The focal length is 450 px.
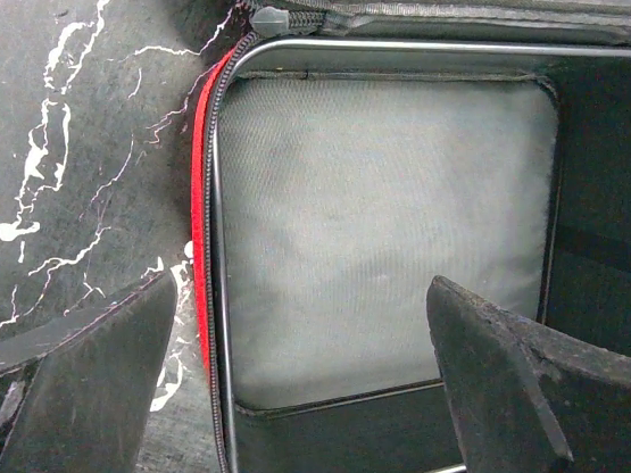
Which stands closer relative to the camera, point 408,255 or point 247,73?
point 247,73

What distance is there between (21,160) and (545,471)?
24.7cm

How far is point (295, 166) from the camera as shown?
0.254 meters

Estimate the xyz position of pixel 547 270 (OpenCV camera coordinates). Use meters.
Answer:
(0.166, 0.024, 0.322)

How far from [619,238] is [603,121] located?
0.071m

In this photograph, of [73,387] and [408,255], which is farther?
[408,255]

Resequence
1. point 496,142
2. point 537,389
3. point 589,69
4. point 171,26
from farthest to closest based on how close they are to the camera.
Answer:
1. point 496,142
2. point 589,69
3. point 171,26
4. point 537,389

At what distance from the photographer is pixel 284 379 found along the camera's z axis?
0.285 meters

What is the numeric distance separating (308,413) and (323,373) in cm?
2.7

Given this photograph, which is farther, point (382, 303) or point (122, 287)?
point (382, 303)

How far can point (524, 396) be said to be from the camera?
8.4cm

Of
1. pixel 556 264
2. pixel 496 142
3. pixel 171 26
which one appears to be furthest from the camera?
pixel 556 264

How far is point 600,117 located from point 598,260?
89mm

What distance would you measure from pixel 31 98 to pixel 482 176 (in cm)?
26.4

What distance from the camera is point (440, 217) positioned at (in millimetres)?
290

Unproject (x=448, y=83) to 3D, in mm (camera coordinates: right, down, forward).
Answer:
(81, -93, 270)

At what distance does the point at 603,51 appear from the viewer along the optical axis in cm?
20.8

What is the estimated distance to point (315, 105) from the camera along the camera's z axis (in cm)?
25.0

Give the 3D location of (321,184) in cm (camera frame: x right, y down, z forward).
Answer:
(0.3, -3.0, 26.1)

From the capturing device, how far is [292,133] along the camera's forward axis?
0.249 metres

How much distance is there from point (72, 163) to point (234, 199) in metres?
0.086

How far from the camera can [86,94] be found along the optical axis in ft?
0.719

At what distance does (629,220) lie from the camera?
0.864 ft
